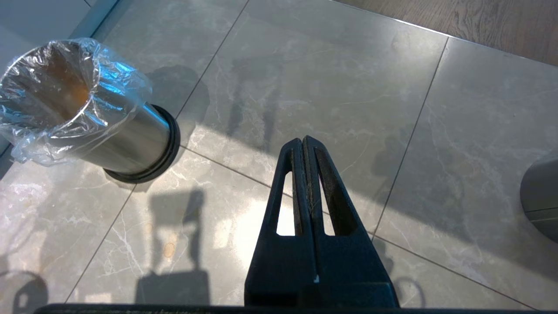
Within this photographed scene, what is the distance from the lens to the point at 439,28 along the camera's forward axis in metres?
0.767

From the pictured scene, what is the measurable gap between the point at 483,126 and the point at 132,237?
92.0 centimetres

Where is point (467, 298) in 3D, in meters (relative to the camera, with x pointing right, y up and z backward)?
(0.405, -0.290, -0.586)

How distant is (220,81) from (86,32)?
1.430 ft

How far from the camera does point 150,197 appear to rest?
0.722 metres

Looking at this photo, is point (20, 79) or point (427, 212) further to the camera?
point (427, 212)

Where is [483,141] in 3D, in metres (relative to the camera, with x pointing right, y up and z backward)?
(0.503, 0.051, -0.672)

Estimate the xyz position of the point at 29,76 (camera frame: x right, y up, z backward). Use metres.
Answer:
(-0.478, 0.166, -0.528)

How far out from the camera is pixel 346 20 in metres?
0.804

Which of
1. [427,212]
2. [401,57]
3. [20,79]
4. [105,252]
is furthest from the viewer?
[401,57]

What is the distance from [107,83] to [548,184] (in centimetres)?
89.4

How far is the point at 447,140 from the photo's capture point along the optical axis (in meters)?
0.679

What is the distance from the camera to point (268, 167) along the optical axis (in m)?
0.707

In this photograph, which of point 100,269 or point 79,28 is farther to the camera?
point 79,28

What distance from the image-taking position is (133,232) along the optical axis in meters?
0.701

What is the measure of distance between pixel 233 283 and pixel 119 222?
0.338m

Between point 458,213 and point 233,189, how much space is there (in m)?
0.537

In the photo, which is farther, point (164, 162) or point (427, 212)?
point (164, 162)

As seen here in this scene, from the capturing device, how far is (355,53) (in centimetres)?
77.1

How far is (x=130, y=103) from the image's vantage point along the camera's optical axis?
52.3 cm

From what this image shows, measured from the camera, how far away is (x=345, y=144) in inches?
27.66

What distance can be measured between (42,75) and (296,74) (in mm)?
566

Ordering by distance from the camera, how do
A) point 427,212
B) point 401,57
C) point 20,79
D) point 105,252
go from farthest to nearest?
point 401,57, point 105,252, point 427,212, point 20,79
